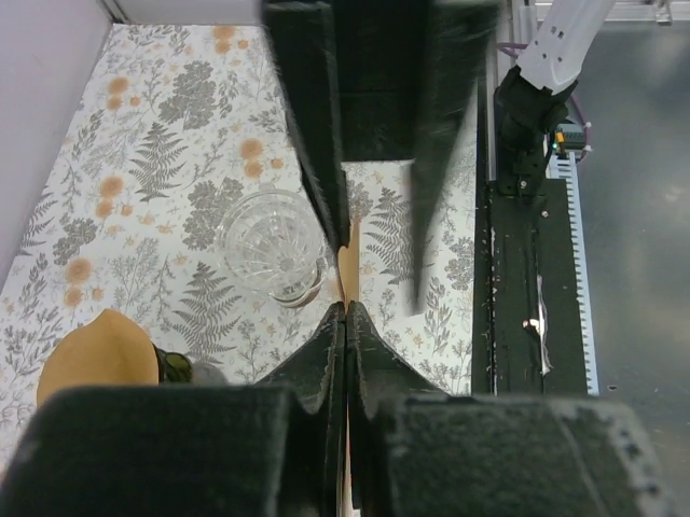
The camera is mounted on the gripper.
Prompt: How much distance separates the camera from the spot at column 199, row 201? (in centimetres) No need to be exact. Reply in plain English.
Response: The distance between the lens and the spot at column 199, row 201 is 67 centimetres.

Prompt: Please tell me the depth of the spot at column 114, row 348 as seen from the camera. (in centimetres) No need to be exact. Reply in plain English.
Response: The z-distance from the camera to the spot at column 114, row 348 is 35 centimetres.

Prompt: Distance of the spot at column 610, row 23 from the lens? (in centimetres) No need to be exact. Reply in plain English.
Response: The camera sees the spot at column 610, row 23 at a depth of 73 centimetres.

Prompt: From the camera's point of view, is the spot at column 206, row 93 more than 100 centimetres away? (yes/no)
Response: no

